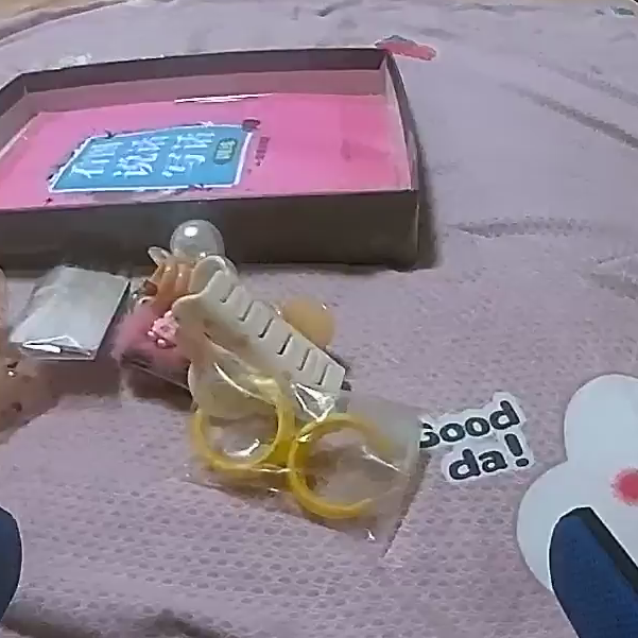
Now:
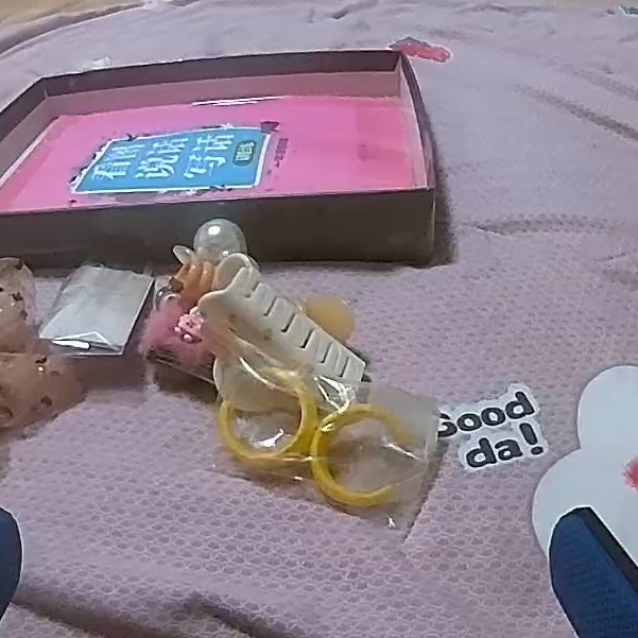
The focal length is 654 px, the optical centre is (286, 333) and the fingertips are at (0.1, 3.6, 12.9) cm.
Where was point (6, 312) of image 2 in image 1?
out of view
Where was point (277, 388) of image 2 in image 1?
[253, 395]
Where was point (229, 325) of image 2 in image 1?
[204, 330]
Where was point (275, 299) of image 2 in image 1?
[252, 303]
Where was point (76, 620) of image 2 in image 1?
[45, 635]
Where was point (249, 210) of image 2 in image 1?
[229, 211]
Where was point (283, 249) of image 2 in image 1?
[262, 251]
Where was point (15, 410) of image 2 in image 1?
out of view
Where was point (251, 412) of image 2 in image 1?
[226, 420]
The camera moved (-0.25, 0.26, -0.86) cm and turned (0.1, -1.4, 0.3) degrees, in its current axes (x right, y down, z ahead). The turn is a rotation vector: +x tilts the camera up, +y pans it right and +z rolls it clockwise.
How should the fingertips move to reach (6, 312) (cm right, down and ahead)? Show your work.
Match in image 1: out of view, so can't triangulate
Depth by eye ≈ 27.7 cm
Right of the camera ≈ -12.7 cm
Down from the camera ≈ -1.0 cm
Offset = (right, down, depth) − fingertips = (-12.7, -1.0, 27.7) − (0.1, 3.6, 12.9) = (-12.8, -4.6, 14.8) cm
Would the fingertips close on that exact spot? no
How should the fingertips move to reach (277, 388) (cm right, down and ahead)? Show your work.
Match in image 1: (253, 395)
Lens distortion: small
Without the rotation = (253, 395) rotated by (-0.1, 1.4, -0.3) degrees = (269, 396)
Disparity in x = 269 − 277 = -8 px, too small to triangulate
Depth by eye ≈ 24.4 cm
Right of the camera = (x − centre x) × depth / focal length = (277 − 286) × 24.4 / 654 = -0.3 cm
Down from the camera = (y − centre y) × depth / focal length = (388 − 333) × 24.4 / 654 = 2.1 cm
Offset = (right, down, depth) − fingertips = (-0.3, 2.1, 24.4) − (0.1, 3.6, 12.9) = (-0.4, -1.5, 11.5) cm
Would the fingertips close on that exact spot? no
